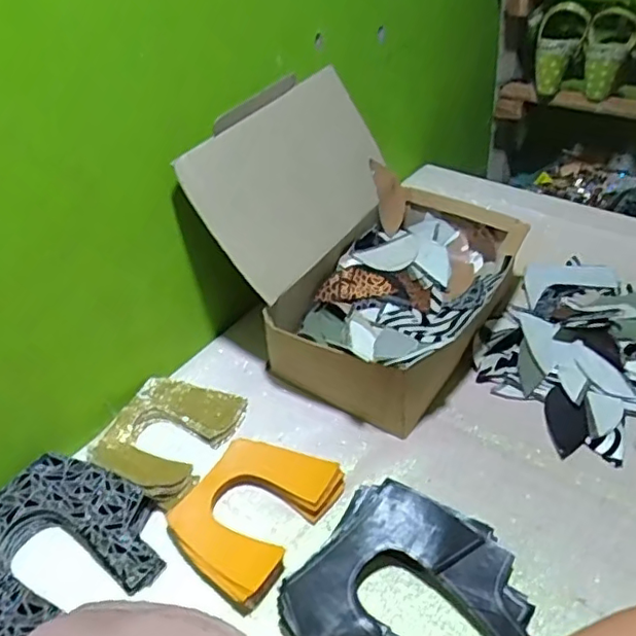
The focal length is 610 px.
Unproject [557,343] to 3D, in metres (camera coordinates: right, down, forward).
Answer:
(0.276, 0.029, 0.707)

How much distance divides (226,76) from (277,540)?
657 millimetres

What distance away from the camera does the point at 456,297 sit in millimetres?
767

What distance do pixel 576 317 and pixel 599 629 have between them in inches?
16.30

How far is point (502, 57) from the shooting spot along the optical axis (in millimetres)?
1064

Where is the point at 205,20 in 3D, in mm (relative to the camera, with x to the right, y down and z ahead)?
(-153, -404, 831)

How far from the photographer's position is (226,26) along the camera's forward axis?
832 mm

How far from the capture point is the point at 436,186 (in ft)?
3.547

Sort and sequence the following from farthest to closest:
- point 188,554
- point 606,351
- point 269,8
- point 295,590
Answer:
point 269,8 > point 606,351 > point 188,554 > point 295,590

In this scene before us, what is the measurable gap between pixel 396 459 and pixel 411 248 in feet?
1.027

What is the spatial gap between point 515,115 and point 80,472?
3.064ft

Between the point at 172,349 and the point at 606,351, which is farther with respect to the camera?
the point at 172,349

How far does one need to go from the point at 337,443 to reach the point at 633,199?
755mm

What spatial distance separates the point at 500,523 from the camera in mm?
594

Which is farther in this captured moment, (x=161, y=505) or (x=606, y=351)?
(x=606, y=351)

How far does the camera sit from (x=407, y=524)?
56.2 centimetres

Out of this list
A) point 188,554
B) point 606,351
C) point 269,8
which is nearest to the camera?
point 188,554

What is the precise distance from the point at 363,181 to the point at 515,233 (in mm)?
217

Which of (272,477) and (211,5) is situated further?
(211,5)

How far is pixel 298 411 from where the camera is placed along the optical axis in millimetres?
719

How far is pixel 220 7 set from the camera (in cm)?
81.0

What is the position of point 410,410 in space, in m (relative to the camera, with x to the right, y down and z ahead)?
(0.099, 0.099, 0.657)

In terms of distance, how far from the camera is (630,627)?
35.7cm
